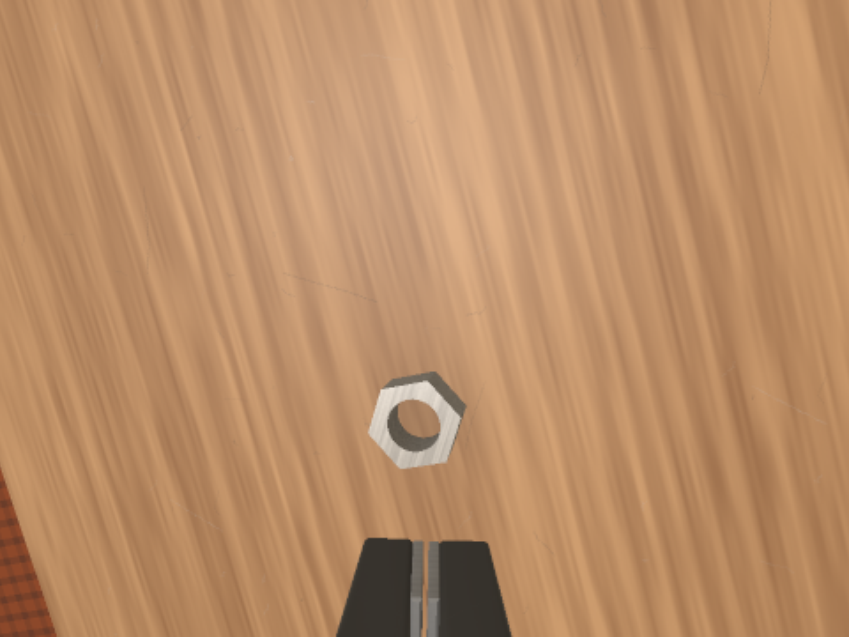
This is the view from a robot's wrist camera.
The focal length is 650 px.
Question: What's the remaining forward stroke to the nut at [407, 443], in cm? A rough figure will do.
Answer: 8 centimeters.

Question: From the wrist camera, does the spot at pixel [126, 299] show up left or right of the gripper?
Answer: Left.

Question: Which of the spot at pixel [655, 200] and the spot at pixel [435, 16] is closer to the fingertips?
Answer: The spot at pixel [655, 200].

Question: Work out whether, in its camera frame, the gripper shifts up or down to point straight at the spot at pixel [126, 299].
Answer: Up.

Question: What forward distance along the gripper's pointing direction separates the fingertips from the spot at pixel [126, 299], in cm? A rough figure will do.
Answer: 12 centimeters.

